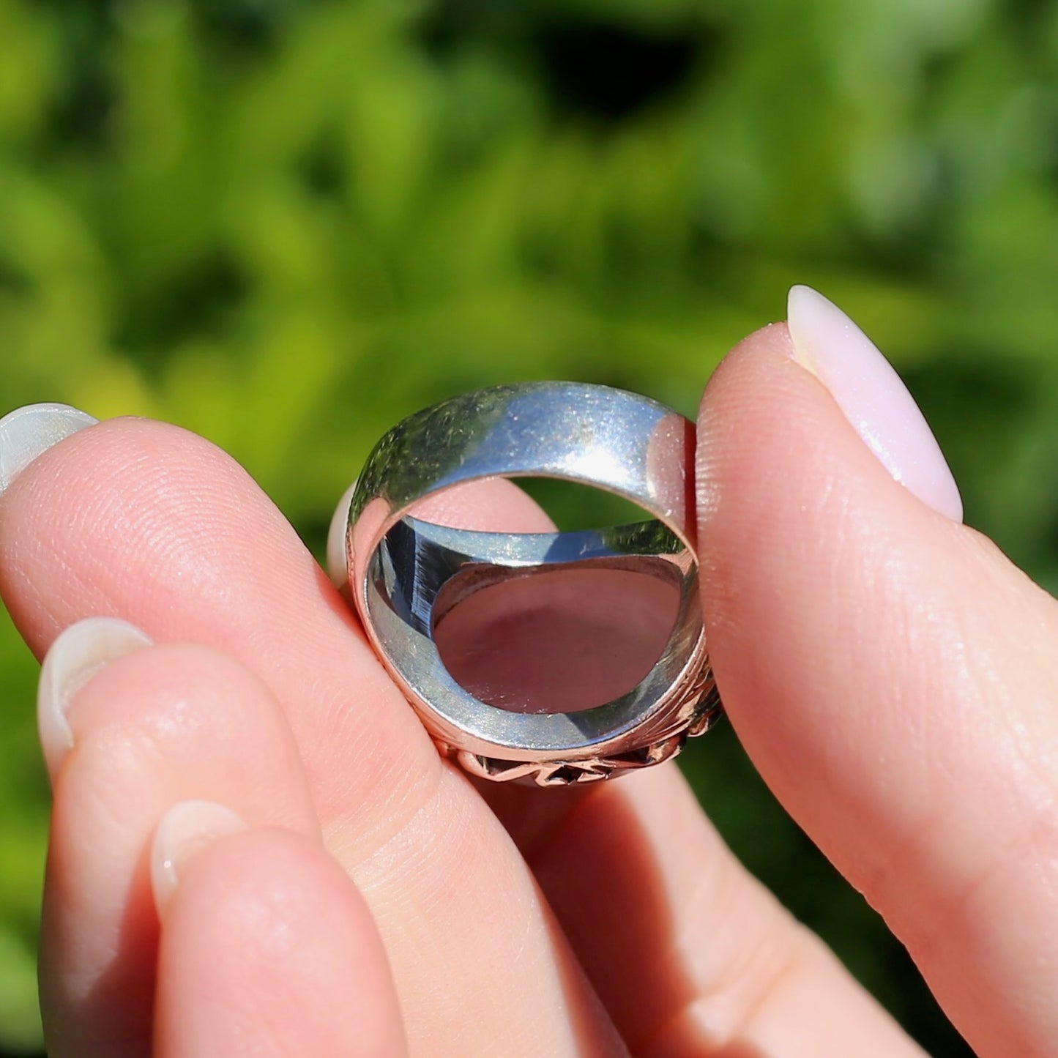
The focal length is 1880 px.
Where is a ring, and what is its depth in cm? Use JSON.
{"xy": [479, 563], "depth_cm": 11.8}
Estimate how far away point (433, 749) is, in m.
0.112
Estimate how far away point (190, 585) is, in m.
0.103
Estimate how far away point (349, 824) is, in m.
0.107
